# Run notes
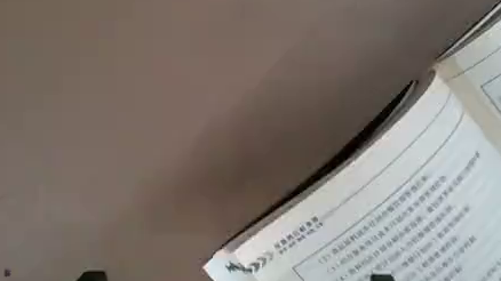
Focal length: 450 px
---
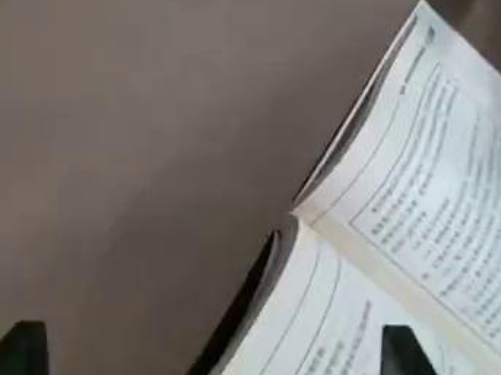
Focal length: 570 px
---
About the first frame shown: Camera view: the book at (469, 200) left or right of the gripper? Right
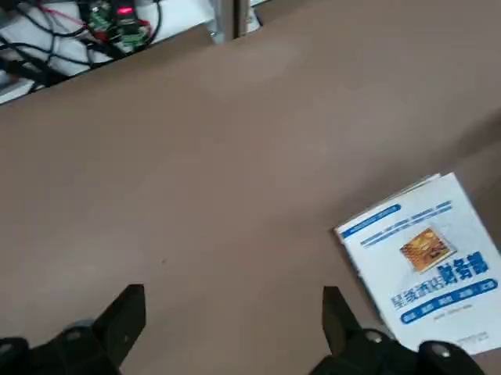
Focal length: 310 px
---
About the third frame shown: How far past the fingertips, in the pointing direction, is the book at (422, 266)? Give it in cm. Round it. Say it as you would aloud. Twenty-six centimetres
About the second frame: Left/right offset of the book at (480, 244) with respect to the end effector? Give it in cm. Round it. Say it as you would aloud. Twelve centimetres right
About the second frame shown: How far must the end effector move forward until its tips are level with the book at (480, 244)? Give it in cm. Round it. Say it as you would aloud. Twelve centimetres
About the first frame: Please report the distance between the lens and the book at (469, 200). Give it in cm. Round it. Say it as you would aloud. Twenty-one centimetres
